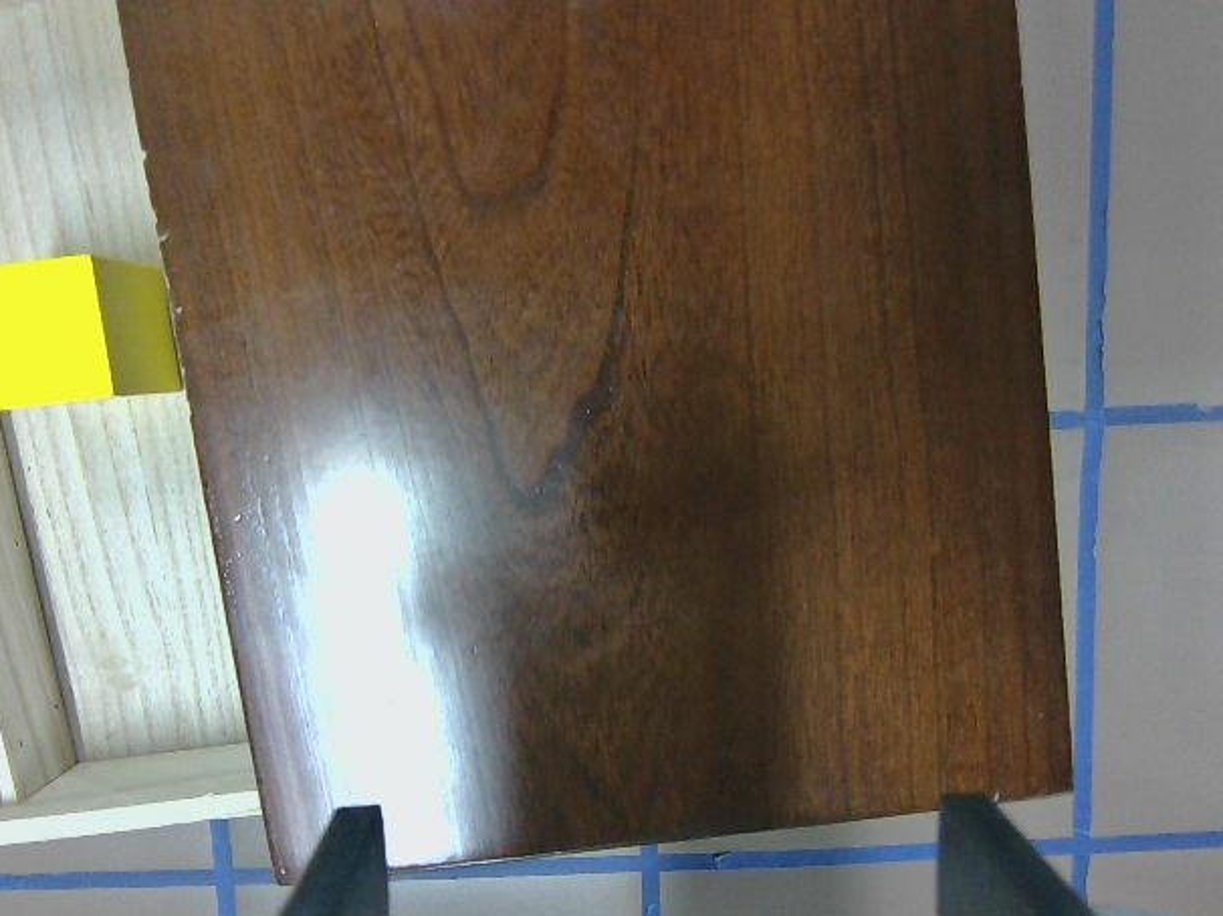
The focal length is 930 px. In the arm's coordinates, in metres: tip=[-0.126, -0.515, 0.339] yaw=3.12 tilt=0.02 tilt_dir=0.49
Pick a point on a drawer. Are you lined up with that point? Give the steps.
Drawer: at (85, 717)
Spot straight below the gripper: (627, 598)
Error right in the picture ≈ -0.263 m
Error up in the picture ≈ -0.087 m
Picture right, in the arm's axes = (cos(yaw), sin(yaw)) = (cos(3.12), sin(3.12)) = (-1.000, 0.022)
Picture up, in the arm's axes = (-sin(yaw), cos(yaw)) = (-0.022, -1.000)
Move = error right * picture right + error up * picture up = -0.263 * (-1.000, 0.022) + (-0.087) * (-0.022, -1.000) = (0.265, 0.081) m
New position = tip + move = (-0.126, -0.515) + (0.265, 0.081) = (0.139, -0.434) m
Length of the move = sqrt(0.265^2 + 0.081^2) = 0.277 m
Lined up (within 0.02 m)? 0.277 >= 0.02, so no
